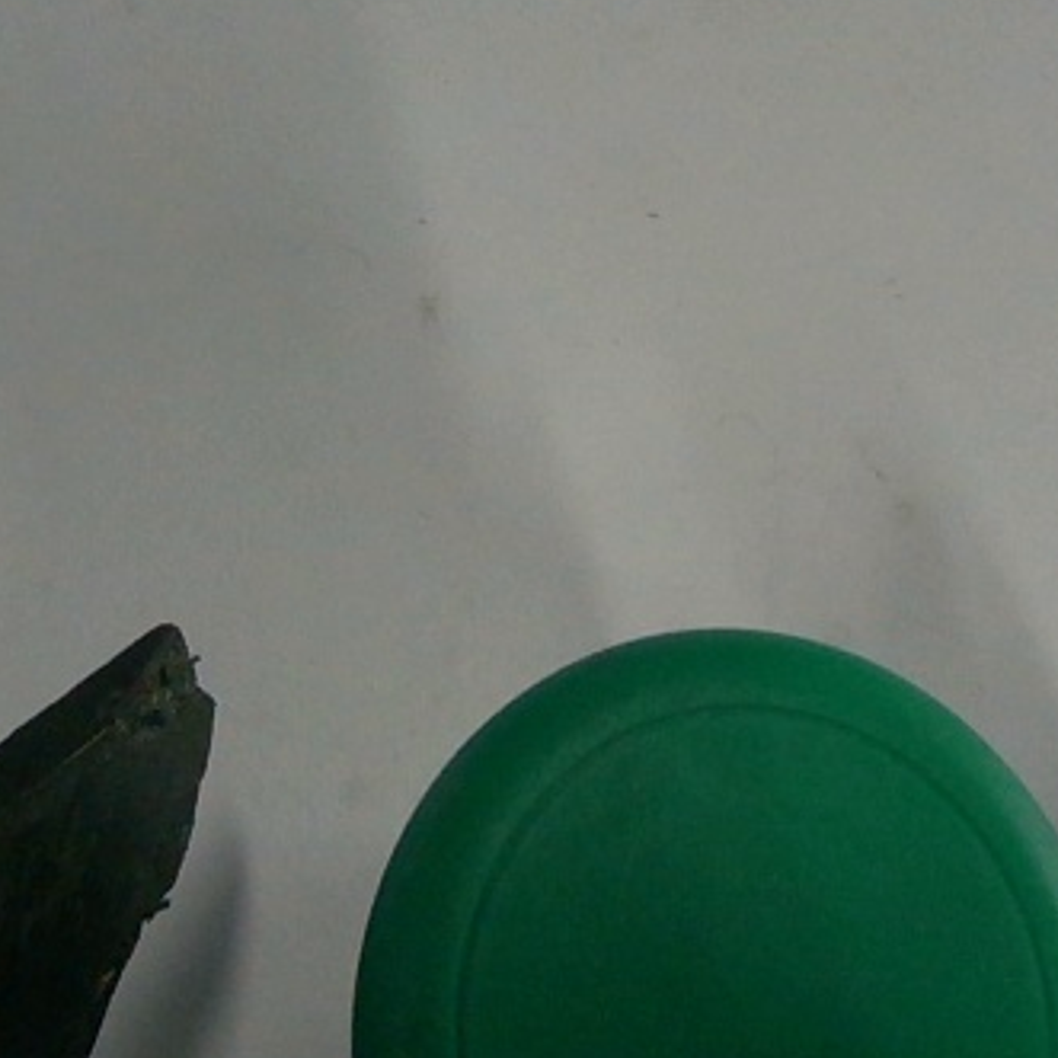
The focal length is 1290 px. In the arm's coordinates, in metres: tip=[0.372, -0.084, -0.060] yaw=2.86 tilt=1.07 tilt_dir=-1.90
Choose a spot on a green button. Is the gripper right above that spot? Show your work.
Green button: at (739, 886)
Spot straight below the gripper: (665, 803)
Error right in the picture ≈ -0.005 m (measured parallel to the ground, though from here the point appears right of the landing spot)
Error up in the picture ≈ -0.020 m
Picture right, in the arm's axes = (cos(yaw), sin(yaw)) = (cos(2.86), sin(2.86)) = (-0.961, 0.278)
Picture up, in the arm's axes = (-sin(yaw), cos(yaw)) = (-0.278, -0.961)
Move = error right * picture right + error up * picture up = -0.005 * (-0.961, 0.278) + (-0.020) * (-0.278, -0.961) = (0.010, 0.018) m
Goal = tip + move = (0.372, -0.084) + (0.010, 0.018) = (0.382, -0.066) m
Length of the move = sqrt(0.010^2 + 0.018^2) = 0.021 m
Lined up (within 0.02 m)? 0.021 >= 0.02, so no
